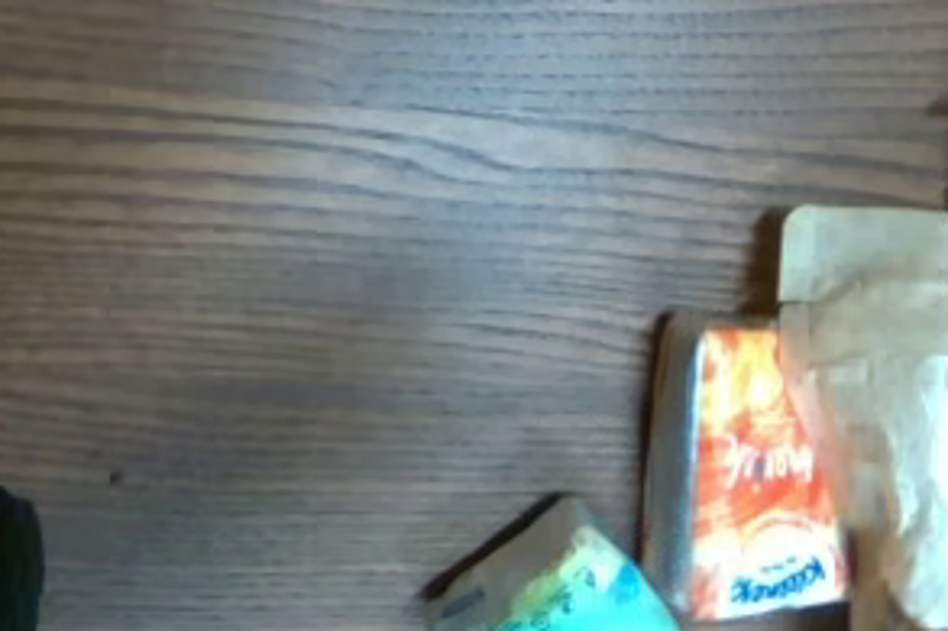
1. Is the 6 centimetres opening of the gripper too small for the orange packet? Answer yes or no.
no
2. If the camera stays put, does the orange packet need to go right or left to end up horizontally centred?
left
